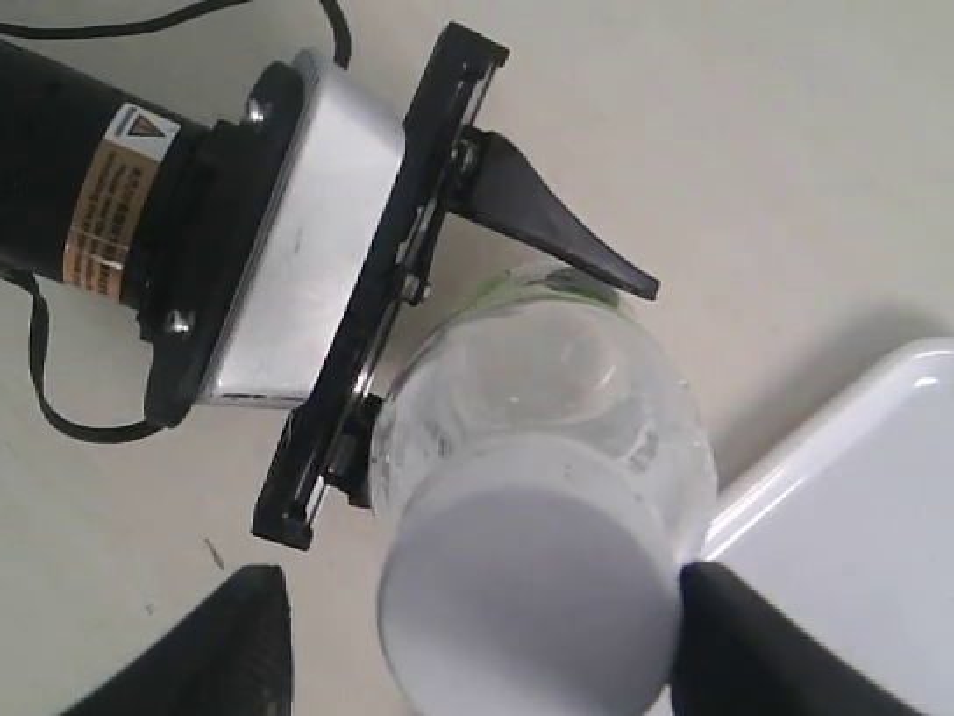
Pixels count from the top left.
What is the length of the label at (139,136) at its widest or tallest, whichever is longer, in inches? approximately 2.0 inches
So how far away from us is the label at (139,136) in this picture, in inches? approximately 9.3 inches
